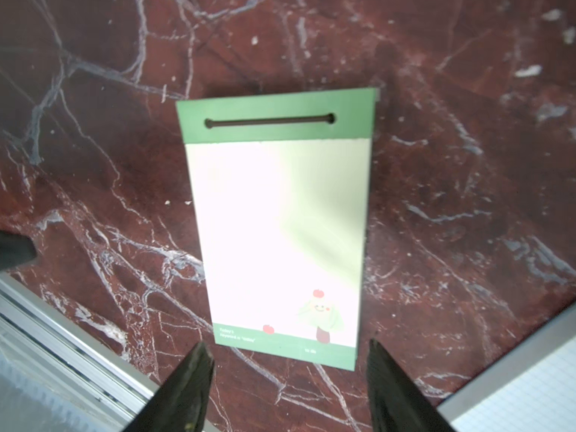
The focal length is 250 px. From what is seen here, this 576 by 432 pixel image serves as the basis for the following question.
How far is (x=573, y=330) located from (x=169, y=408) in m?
0.173

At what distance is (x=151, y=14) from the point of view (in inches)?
5.01

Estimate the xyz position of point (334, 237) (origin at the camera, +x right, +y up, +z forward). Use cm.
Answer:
(2.3, -1.0, 12.8)

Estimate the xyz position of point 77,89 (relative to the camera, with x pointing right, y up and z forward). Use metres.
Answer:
(-0.129, 0.072, 0.151)

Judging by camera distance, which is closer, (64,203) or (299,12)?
(299,12)

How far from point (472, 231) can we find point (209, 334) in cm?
18.2

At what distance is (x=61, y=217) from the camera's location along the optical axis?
0.620ft

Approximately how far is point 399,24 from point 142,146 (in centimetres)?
15.0

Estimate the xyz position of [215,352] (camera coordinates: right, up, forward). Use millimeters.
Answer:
(-56, -98, 198)

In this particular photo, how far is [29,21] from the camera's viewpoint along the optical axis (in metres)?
0.144

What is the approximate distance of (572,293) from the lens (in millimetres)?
125

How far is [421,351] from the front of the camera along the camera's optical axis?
0.156 meters

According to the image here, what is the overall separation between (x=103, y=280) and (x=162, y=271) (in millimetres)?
59

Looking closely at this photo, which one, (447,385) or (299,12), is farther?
(447,385)

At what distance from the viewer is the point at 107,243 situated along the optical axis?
7.36 inches

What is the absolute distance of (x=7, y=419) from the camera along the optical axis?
1.009ft

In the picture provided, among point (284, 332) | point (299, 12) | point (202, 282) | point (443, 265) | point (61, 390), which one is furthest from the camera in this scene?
point (61, 390)

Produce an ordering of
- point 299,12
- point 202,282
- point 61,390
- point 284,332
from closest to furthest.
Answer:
1. point 299,12
2. point 284,332
3. point 202,282
4. point 61,390

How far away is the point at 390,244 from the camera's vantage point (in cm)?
13.9

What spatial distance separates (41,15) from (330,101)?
175 millimetres

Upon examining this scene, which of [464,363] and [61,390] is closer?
[464,363]

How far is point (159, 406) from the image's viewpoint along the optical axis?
0.218ft
